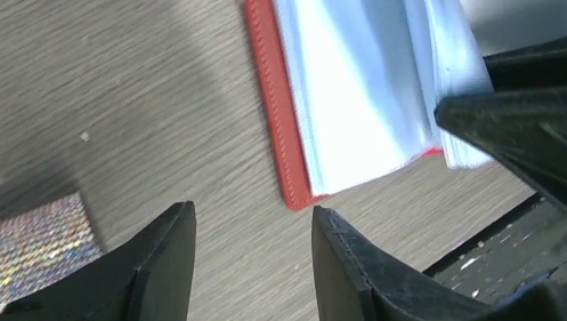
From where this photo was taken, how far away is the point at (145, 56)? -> 18.3 cm from the camera.
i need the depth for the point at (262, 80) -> Roughly 20.3 cm.
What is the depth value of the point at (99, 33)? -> I'd estimate 17.3 cm.
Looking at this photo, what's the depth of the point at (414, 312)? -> Depth: 7.1 cm.
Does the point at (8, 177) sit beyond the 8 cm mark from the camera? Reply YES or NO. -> YES.
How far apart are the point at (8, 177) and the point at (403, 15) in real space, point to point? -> The distance is about 17.1 cm.
